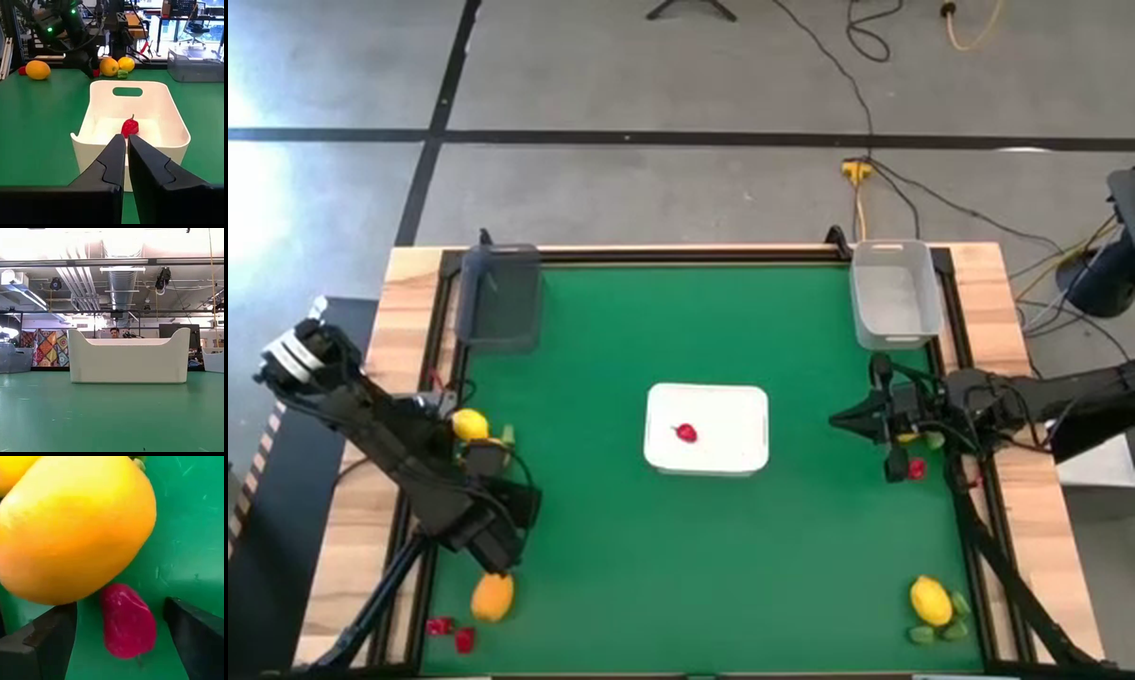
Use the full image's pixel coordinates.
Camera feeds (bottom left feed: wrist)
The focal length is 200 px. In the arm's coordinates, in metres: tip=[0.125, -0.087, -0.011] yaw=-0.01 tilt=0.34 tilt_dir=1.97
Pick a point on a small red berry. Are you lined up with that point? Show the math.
Small red berry: at (127, 621)
Going straight down, the gripper lands at: (123, 605)
Error right in the picture ≈ 0.003 m
Error up in the picture ≈ -0.003 m
Picture right, in the arm's axes = (cos(yaw), sin(yaw)) = (cos(-0.01), sin(-0.01)) = (1.000, -0.010)
Picture up, in the arm's axes = (-sin(yaw), cos(yaw)) = (0.010, 1.000)
Move = error right · picture right + error up · picture up = 0.003 · (1.000, -0.010) + (-0.003) · (0.010, 1.000) = (0.003, -0.003) m
Target = tip + move = (0.125, -0.087) + (0.003, -0.003) = (0.128, -0.090) m
Distance to move = √(0.003² + (-0.003)²) = 0.004 m
Lined up (within 0.02 m)? 0.004 < 0.02, so yes
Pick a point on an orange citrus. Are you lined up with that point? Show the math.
Orange citrus: at (71, 524)
Going straight down, the gripper lands at: (123, 605)
Error right in the picture ≈ -0.012 m
Error up in the picture ≈ 0.035 m
Picture right, in the arm's axes = (cos(yaw), sin(yaw)) = (cos(-0.01), sin(-0.01)) = (1.000, -0.010)
Picture up, in the arm's axes = (-sin(yaw), cos(yaw)) = (0.010, 1.000)
Move = error right · picture right + error up · picture up = -0.012 · (1.000, -0.010) + 0.035 · (0.010, 1.000) = (-0.012, 0.035) m
Target = tip + move = (0.125, -0.087) + (-0.012, 0.035) = (0.113, -0.052) m
Distance to move = √((-0.012)² + 0.035²) = 0.037 m
Lined up (within 0.02 m)? 0.037 ≥ 0.02, so no
